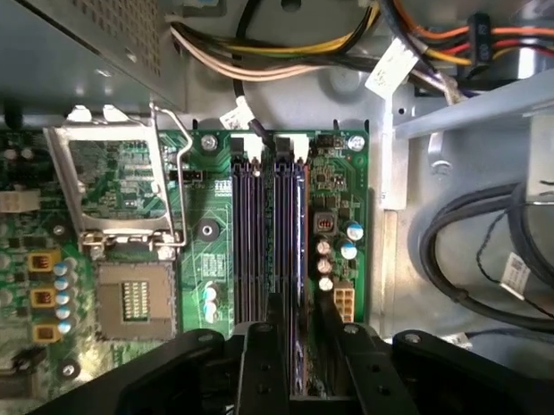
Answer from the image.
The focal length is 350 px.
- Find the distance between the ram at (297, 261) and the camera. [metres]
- Roughly 0.164m.
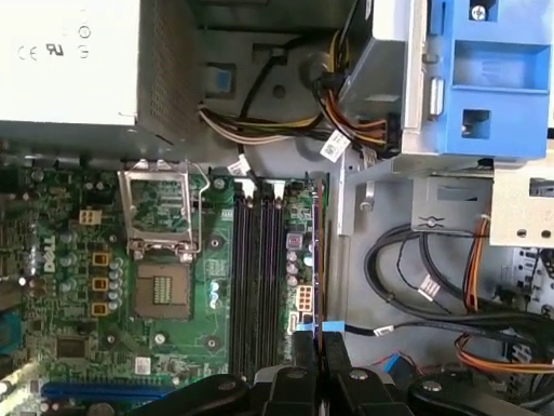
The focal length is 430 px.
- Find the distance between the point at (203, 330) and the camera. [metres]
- Roughly 0.313m.
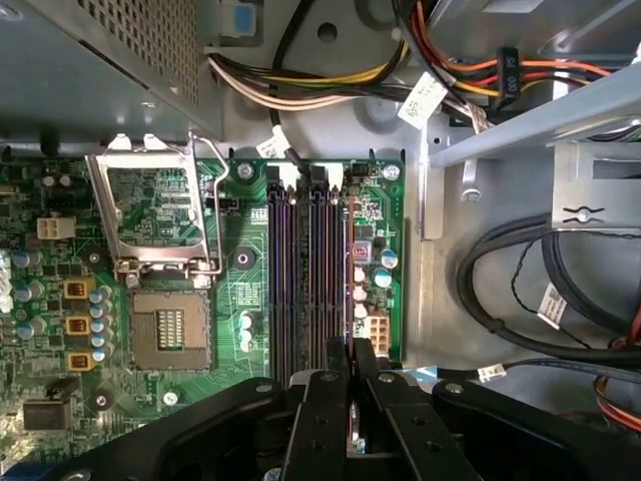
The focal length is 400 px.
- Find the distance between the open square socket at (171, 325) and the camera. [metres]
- Roughly 0.200m.
